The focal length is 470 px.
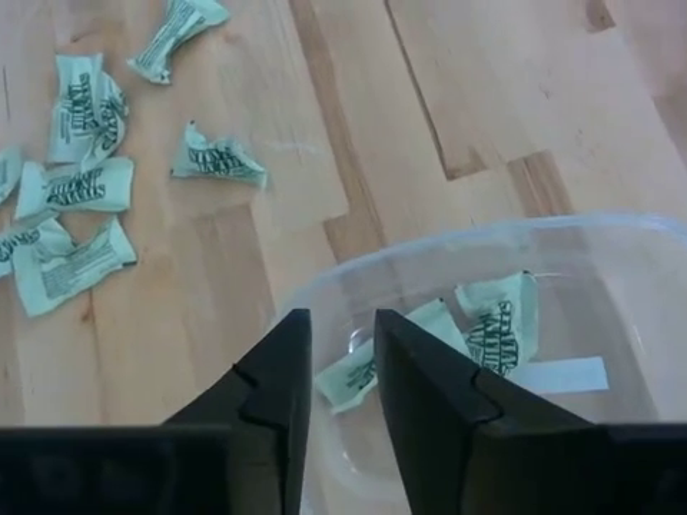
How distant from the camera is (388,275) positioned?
0.655 ft

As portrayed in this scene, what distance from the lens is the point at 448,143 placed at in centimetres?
20.7

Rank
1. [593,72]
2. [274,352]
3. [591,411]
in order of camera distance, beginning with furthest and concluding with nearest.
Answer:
[593,72] → [591,411] → [274,352]

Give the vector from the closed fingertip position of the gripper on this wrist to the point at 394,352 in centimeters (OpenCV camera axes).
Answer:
(0.8, 0.1, -1.9)

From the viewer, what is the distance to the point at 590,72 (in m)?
0.204

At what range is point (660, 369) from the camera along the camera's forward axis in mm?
181

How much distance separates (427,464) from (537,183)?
0.500 ft

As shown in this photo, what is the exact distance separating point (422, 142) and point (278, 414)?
169 mm

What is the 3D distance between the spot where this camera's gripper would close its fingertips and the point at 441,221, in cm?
10.5

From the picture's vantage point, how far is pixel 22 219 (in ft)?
0.732

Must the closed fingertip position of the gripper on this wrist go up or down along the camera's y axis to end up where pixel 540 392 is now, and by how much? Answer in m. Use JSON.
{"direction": "down", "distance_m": 0.034}

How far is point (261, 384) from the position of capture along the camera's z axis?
0.069 meters

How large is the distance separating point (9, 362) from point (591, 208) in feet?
0.899

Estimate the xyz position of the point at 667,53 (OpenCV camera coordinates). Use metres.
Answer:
(0.133, -0.084, 0.201)

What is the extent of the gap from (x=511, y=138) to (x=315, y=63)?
0.096 m

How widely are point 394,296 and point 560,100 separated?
109 millimetres

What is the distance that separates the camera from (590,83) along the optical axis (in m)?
0.203

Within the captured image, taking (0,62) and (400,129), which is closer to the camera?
(400,129)

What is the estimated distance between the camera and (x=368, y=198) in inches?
8.15

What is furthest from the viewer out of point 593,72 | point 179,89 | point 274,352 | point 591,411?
point 179,89

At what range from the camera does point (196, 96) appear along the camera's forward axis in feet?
0.744

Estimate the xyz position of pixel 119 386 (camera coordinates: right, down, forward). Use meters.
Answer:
(-0.103, 0.060, 0.206)

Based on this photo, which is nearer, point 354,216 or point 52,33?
point 354,216

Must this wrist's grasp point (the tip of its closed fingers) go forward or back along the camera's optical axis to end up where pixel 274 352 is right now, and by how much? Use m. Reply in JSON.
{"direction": "back", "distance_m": 0.029}

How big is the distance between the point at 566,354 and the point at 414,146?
10.4cm

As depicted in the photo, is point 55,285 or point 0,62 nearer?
point 55,285

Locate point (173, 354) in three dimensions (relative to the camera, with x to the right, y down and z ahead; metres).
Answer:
(-0.077, 0.044, 0.206)
